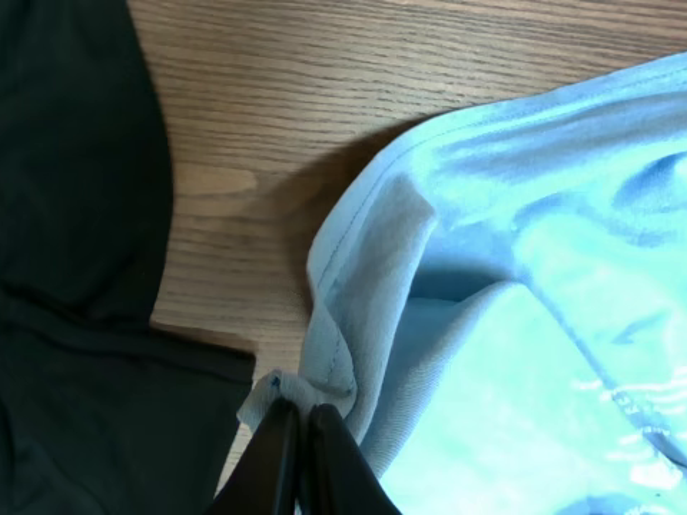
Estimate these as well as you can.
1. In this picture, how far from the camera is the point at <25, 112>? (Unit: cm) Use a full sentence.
The distance between the camera and the point at <25, 112> comes out to 21.4 cm.
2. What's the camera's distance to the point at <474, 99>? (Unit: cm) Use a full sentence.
The range from the camera to the point at <474, 99> is 24.2 cm.
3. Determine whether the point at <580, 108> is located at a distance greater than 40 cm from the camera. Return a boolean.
false
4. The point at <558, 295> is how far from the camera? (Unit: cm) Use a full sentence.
Looking through the camera, the point at <558, 295> is about 27.6 cm away.
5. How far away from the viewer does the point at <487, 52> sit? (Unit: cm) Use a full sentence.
The depth of the point at <487, 52> is 23.7 cm.
